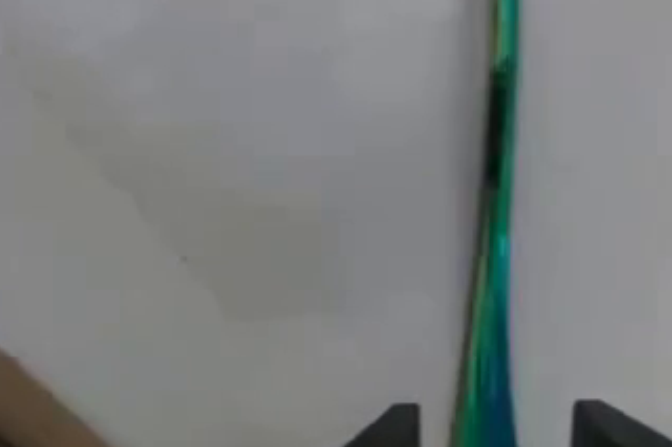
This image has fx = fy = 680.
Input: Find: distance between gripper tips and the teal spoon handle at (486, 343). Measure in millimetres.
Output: 35 mm
